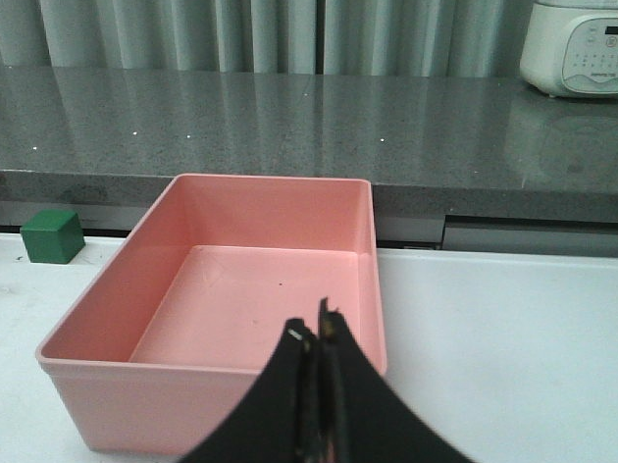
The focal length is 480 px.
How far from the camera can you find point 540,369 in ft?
1.510

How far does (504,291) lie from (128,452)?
420 millimetres

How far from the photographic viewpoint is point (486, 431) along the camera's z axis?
403mm

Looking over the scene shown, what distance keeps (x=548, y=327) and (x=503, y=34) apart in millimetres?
806

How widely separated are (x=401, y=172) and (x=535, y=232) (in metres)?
0.186

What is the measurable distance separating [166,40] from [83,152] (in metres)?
0.607

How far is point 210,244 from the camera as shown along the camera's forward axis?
635 millimetres

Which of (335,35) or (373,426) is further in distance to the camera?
(335,35)

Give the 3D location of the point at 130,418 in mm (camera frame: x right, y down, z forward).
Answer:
(-129, 136, 356)

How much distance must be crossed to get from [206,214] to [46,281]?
201 millimetres

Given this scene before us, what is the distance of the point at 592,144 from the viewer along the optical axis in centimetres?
72.0

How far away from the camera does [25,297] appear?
1.809ft

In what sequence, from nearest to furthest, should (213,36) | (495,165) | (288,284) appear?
(288,284), (495,165), (213,36)

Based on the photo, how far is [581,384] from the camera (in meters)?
0.445

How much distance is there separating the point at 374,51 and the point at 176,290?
0.797 meters

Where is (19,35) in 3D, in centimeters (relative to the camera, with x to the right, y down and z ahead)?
(-70.7, -47.8, 117.5)

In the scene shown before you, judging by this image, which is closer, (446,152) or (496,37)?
(446,152)

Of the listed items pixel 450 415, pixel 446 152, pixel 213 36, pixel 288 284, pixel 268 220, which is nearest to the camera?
pixel 450 415

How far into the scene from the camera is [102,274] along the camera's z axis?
0.414 meters

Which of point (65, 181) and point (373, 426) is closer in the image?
point (373, 426)

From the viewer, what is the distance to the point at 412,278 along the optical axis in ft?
1.916

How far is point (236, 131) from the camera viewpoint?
761mm

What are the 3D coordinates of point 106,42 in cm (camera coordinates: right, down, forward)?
(-50.5, -47.1, 120.2)
